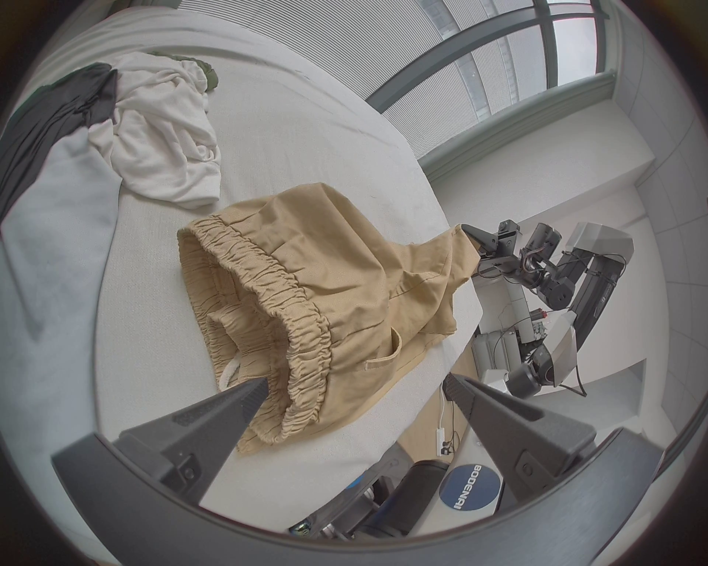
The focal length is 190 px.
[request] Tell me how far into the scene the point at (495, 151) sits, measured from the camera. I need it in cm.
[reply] Somewhere near 142.5 centimeters.
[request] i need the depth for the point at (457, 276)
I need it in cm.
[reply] 25.3 centimeters, roughly.
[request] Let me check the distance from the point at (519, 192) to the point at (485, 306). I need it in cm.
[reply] Just about 151.3 centimeters.
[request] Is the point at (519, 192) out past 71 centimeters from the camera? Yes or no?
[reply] yes
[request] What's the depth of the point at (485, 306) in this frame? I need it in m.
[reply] 2.296 meters, roughly.
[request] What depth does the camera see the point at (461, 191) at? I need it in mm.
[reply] About 1731 millimeters from the camera.
